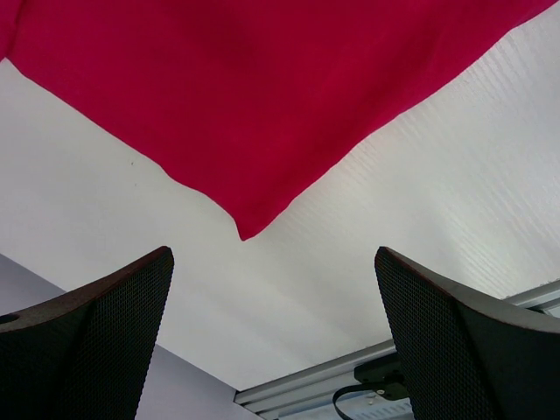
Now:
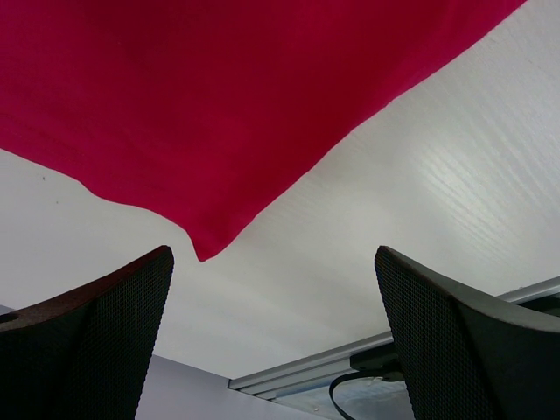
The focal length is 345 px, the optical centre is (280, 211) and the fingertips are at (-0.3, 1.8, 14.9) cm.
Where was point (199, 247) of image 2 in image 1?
[242, 228]
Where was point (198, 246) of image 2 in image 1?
[240, 227]
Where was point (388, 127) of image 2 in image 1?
[396, 142]
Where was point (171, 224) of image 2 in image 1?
[219, 209]
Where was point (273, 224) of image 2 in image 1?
[296, 223]
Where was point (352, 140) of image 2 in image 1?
[367, 151]
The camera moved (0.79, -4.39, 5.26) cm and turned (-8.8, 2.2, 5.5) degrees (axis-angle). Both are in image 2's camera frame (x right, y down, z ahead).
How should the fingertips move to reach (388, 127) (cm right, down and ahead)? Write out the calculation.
Match in image 1: (396, 142)
Lens distortion: small
With the camera's turn undone = (396, 142) rotated by (8.8, -2.2, -5.5) degrees = (376, 75)
Disparity in y = 75 - 127 = -52 px
Pixels from centre = 75 - 211 = -136 px
Depth = (focal length · move down - pixels from centre · move ahead) / disparity = (345 · (-4.39) - (-136) · 5.26) / (-52) = (-1514.55 - (-715.36)) / (-52) = -799.19 / (-52) = 15.4 cm
Right of the camera = (x - centre x) · depth / focal length = (388 - 280) · 15.4 / 345 = 4.8 cm
Down from the camera = (y - centre y) · depth / focal length = (127 - 211) · 15.4 / 345 = -3.7 cm
From the fingertips = (right, down, depth) - fingertips = (4.8, -3.7, 15.4) - (-0.3, 1.8, 14.9) = (5.1, -5.5, 0.5) cm
Would the fingertips close on that exact spot? no
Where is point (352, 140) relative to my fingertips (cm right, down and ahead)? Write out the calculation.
Match in image 1: (367, 151)
Lens distortion: small
With the camera's turn undone = (367, 151) rotated by (8.8, -2.2, -5.5) degrees = (347, 87)
Disparity in y = 87 - 140 = -53 px
Pixels from centre = 87 - 211 = -124 px
Depth = (focal length · move down - pixels from centre · move ahead) / disparity = (345 · (-4.39) - (-124) · 5.26) / (-53) = (-1514.55 - (-652.24)) / (-53) = -862.31 / (-53) = 16.3 cm
Right of the camera = (x - centre x) · depth / focal length = (352 - 280) · 16.3 / 345 = 3.4 cm
Down from the camera = (y - centre y) · depth / focal length = (140 - 211) · 16.3 / 345 = -3.4 cm
From the fingertips = (right, down, depth) - fingertips = (3.4, -3.4, 16.3) - (-0.3, 1.8, 14.9) = (3.7, -5.2, 1.4) cm
Would the fingertips close on that exact spot? no
